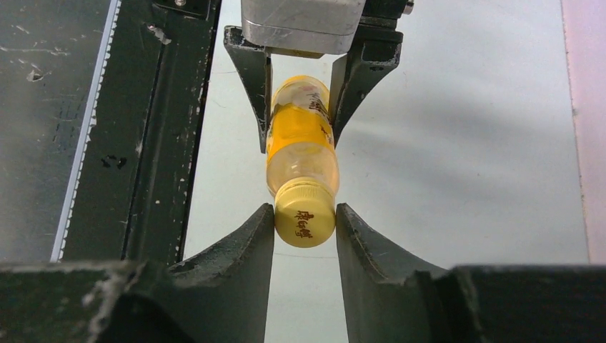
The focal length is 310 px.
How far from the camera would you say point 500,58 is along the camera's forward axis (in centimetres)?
58.7

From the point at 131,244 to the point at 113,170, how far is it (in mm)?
90

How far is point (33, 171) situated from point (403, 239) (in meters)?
0.48

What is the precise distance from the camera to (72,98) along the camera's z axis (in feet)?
1.19

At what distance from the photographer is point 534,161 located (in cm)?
56.7

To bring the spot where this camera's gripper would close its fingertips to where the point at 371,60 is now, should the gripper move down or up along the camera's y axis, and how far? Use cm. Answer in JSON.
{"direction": "up", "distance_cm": 7.6}

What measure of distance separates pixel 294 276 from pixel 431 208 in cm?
24.1

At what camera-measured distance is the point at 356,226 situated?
109 millimetres

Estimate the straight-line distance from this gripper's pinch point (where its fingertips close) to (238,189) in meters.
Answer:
0.27

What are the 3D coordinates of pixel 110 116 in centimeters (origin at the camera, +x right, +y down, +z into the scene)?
(-23.7, -6.8, 37.1)

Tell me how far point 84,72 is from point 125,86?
0.05 metres

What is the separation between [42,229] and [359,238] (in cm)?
38.9

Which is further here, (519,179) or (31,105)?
(519,179)

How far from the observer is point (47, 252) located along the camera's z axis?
1.086 feet

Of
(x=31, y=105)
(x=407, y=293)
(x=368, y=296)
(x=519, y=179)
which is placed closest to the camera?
(x=407, y=293)

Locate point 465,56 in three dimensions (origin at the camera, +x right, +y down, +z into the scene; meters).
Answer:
(0.294, -0.213, 0.561)

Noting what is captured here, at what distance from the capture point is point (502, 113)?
22.15 inches

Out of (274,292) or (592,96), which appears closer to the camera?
(274,292)

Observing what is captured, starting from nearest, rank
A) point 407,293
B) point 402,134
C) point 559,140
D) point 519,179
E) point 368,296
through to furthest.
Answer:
point 407,293 → point 368,296 → point 402,134 → point 519,179 → point 559,140

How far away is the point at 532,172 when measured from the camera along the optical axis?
559 millimetres

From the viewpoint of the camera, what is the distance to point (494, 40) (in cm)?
59.1

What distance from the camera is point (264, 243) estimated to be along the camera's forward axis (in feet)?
0.38

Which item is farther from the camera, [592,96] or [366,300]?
[592,96]

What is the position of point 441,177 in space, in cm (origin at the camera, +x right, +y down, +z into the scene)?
(22.2, 0.9, 49.9)

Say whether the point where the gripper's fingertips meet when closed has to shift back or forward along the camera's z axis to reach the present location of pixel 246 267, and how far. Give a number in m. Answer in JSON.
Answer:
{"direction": "back", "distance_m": 0.063}

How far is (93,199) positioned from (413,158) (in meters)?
0.44

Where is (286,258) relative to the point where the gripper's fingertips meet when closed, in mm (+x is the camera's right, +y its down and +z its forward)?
(-25, 96, 257)
